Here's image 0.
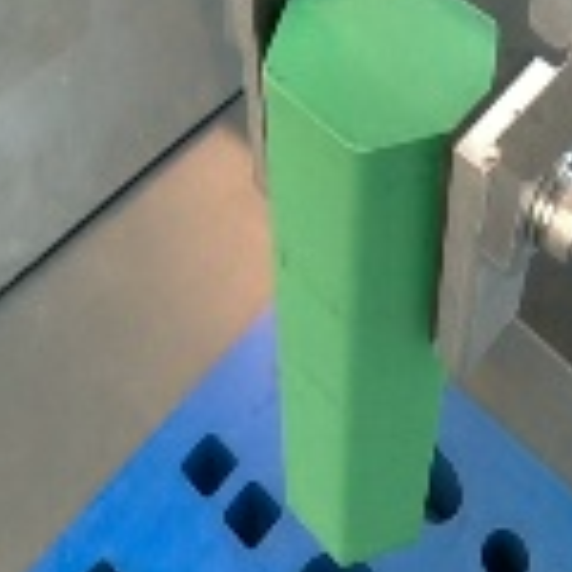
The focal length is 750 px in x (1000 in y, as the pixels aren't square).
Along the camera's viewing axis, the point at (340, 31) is 5.0 in out.
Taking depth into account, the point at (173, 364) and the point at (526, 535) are 9.4 in apart.
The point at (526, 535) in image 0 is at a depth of 13.6 in.
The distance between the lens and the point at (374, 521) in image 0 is 6.6 in.
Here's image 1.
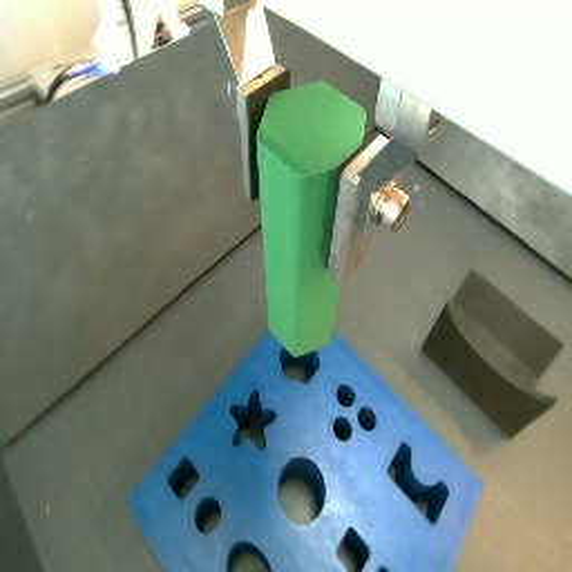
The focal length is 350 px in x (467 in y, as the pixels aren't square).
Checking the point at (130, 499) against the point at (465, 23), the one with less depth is the point at (465, 23).
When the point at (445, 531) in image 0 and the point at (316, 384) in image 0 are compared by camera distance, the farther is the point at (445, 531) in image 0.
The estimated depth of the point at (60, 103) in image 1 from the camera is 14.4 in.
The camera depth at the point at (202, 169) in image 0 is 22.4 in.
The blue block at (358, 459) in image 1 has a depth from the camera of 12.8 in.
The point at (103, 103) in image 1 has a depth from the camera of 15.2 in.
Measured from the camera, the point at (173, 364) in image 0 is 19.0 in away.
